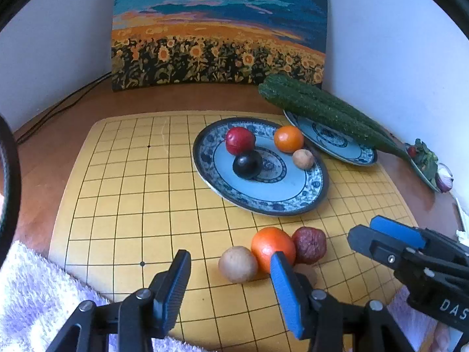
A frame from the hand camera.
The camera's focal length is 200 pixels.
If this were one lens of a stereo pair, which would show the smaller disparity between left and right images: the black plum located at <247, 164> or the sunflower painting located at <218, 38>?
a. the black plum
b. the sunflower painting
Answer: b.
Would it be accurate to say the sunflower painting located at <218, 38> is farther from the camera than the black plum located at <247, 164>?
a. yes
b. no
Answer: a.
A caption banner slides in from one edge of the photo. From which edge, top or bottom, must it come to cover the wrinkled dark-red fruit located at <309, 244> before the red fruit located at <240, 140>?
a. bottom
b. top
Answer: a.
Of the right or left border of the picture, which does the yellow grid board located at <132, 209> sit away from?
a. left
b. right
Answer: b.
